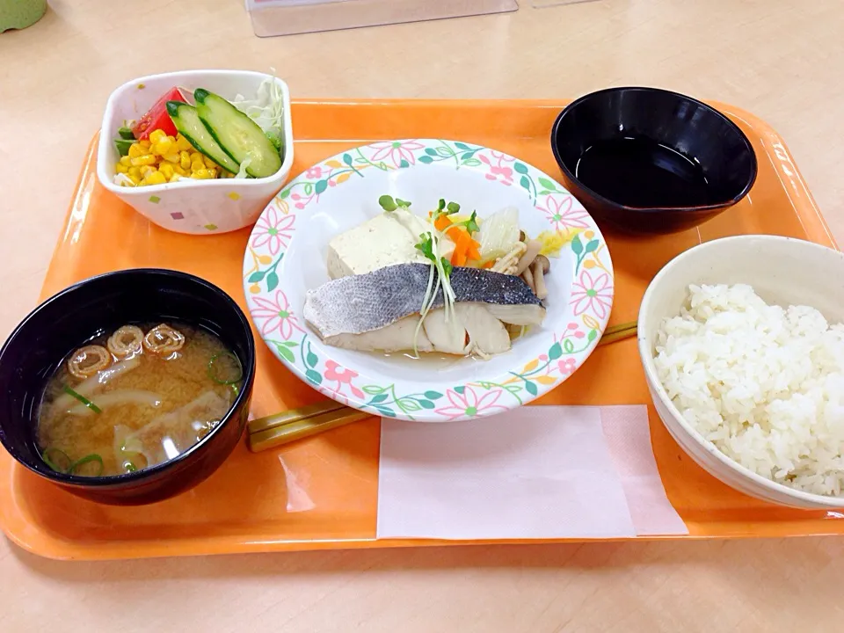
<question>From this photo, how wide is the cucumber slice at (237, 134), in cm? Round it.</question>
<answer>roughly 2 cm</answer>
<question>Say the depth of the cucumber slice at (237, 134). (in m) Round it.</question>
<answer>roughly 0.47 m</answer>
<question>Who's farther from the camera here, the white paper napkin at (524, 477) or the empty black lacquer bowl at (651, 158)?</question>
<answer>the empty black lacquer bowl</answer>
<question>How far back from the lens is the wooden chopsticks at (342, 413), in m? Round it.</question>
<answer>roughly 0.41 m</answer>
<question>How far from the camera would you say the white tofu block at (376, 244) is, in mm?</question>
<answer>roughly 462 mm</answer>
